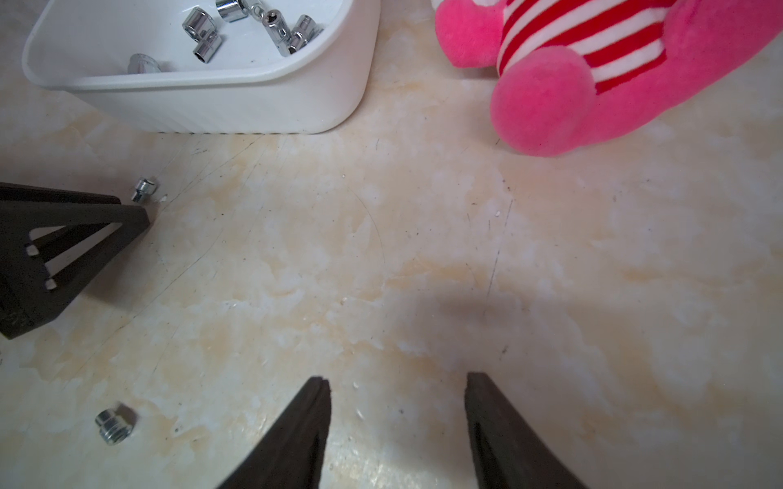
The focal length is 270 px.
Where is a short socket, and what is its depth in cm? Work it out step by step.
Location: (208, 46)
Edges: (199, 59), (217, 32)
Apparent span = √((217 − 199)² + (59 − 32)²) = 32 px
Real span ≈ 3.0 cm
Distance from the camera = focal length × real span / apparent span = 270 × 3.0 / 32 = 25.3 cm
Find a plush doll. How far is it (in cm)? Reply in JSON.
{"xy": [596, 63], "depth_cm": 12.5}
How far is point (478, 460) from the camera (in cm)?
8.5
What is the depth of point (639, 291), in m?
0.14
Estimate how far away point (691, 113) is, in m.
0.17
